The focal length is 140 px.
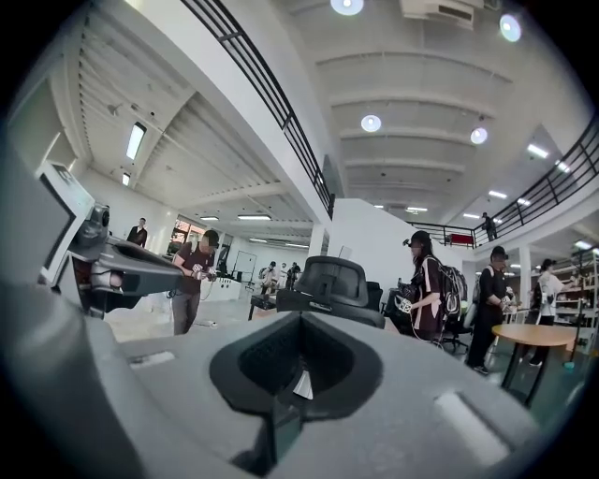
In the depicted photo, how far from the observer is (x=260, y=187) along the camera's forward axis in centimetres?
243.1

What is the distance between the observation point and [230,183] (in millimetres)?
2510

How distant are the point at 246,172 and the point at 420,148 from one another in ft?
19.67

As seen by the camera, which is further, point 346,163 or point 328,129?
point 346,163

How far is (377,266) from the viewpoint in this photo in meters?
3.31

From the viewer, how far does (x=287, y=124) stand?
1.80 m

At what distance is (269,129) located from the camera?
1.28 metres

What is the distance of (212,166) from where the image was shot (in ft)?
6.62

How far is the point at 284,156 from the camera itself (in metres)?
1.63

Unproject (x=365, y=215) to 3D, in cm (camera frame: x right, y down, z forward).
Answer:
(184.4, -65.9, 380.0)

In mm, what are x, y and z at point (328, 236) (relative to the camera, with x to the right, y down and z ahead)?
(825, -70, 4124)

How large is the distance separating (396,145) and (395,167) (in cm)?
114.1

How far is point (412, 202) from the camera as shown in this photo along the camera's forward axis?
6650 millimetres

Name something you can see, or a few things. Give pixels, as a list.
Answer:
- chair [332,286]

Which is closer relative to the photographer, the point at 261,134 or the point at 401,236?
the point at 261,134

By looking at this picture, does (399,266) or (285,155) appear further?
(399,266)

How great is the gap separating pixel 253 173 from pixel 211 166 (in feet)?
2.53

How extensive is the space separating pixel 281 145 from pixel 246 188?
1356 millimetres
